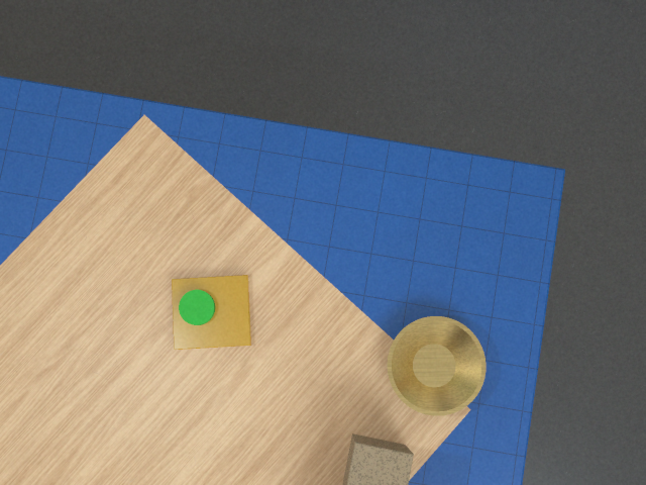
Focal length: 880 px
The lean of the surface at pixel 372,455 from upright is 90 degrees.
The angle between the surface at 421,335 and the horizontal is 41 degrees.
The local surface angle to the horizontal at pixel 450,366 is 2 degrees.
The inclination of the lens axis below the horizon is 82 degrees.
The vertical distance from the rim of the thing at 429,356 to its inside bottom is 0.02 m.
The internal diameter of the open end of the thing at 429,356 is 0.08 m.
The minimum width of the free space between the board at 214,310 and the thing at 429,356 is 0.13 m.
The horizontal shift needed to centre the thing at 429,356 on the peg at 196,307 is 0.23 m.
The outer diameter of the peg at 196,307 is 0.03 m.
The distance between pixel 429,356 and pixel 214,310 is 0.20 m.
